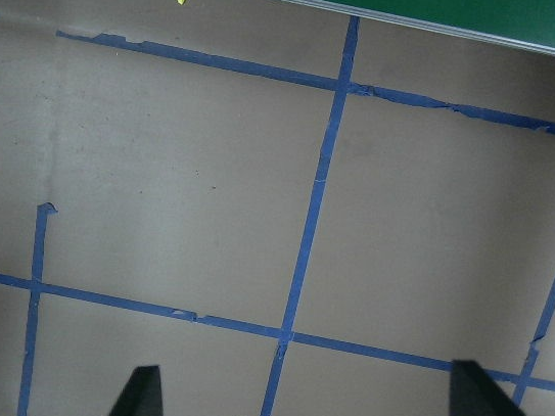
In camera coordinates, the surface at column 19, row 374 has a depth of 0.484 m.
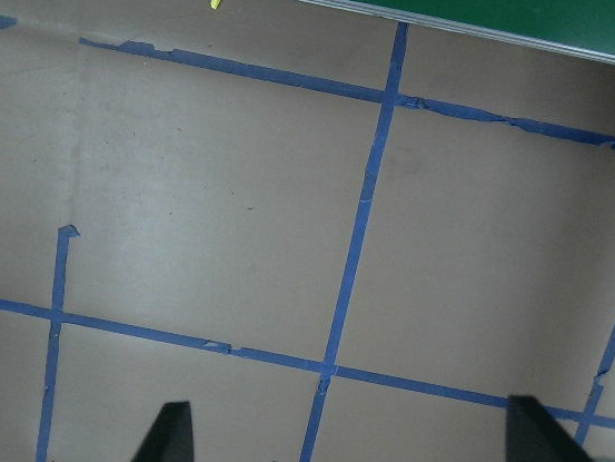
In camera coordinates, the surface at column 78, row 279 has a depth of 0.459 m.
